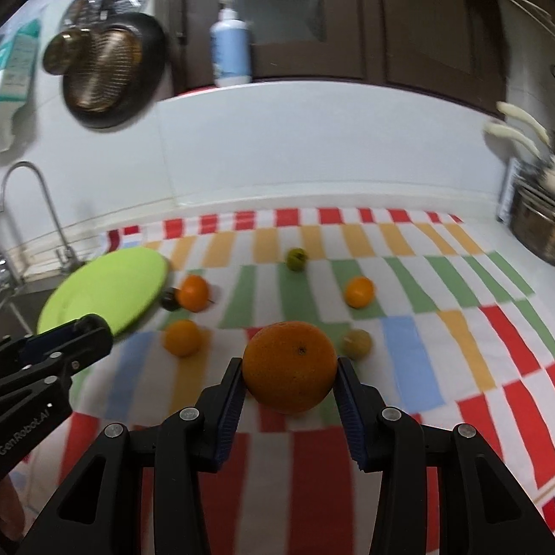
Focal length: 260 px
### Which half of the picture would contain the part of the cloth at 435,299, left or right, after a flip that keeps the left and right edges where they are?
right

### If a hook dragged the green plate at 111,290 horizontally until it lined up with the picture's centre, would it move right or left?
right

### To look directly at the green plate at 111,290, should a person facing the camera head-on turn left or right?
right

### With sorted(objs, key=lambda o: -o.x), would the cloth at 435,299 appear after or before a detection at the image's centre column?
before

